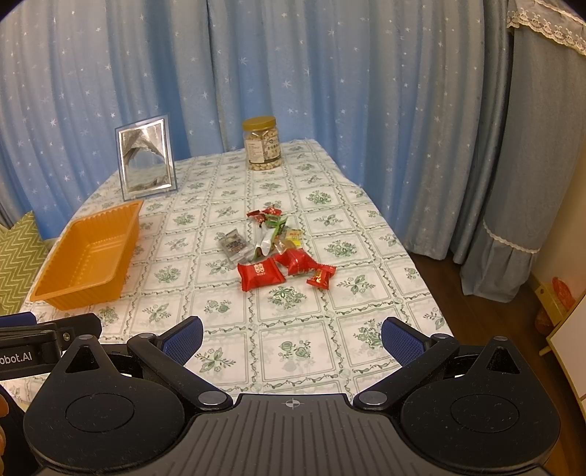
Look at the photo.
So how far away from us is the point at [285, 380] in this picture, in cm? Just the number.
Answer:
28.8
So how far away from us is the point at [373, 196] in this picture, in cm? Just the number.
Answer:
117.3
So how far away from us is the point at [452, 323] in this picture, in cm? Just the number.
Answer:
116.7
